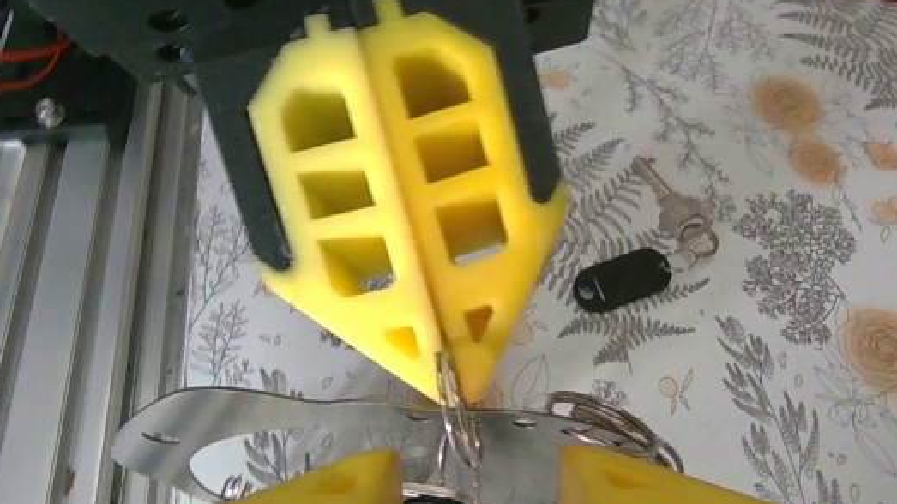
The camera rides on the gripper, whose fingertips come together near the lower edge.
**distance gripper fingertips→the black key tag at pixel (633, 276) in metres? A rough figure will do.**
~0.23 m

